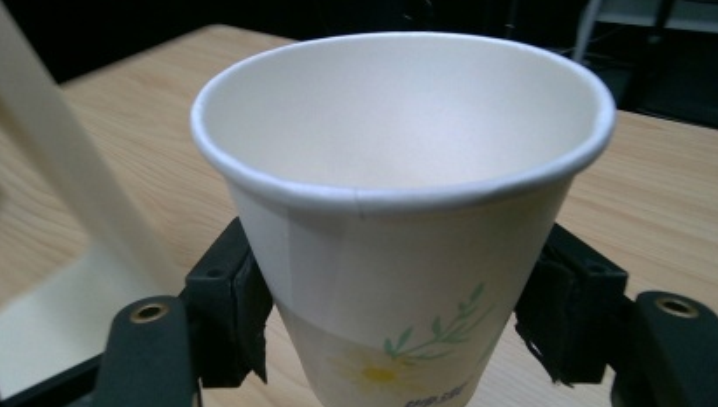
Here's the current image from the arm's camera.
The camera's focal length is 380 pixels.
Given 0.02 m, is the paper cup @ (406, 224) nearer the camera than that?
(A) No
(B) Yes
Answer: A
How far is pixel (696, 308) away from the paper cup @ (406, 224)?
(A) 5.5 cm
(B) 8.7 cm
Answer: A
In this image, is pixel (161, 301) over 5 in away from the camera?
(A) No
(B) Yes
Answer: A
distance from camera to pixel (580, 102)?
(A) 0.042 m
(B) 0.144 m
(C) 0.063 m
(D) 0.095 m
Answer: C
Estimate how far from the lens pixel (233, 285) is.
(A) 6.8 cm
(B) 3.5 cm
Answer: A
